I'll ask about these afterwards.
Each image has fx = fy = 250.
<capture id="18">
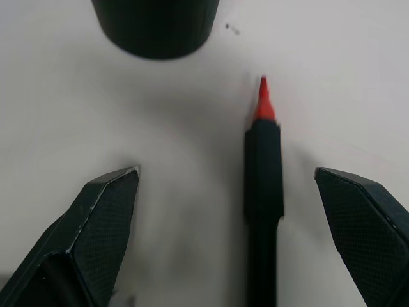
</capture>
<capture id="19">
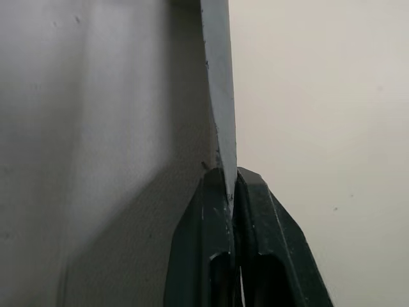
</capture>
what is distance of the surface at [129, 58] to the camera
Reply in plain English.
Estimated at 0.123 metres.
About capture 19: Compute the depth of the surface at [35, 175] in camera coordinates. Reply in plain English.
I'd say 0.098 metres.
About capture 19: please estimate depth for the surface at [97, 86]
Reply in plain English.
About 0.117 metres from the camera.
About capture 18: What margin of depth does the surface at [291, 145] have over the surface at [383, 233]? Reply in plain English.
Roughly 0.062 metres farther from the camera.
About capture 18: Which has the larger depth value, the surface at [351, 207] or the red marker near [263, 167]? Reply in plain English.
The red marker near [263, 167] is further.
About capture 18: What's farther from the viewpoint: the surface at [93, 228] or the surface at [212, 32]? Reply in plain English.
The surface at [212, 32] is further.
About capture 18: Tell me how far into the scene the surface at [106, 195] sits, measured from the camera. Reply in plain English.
0.071 metres.
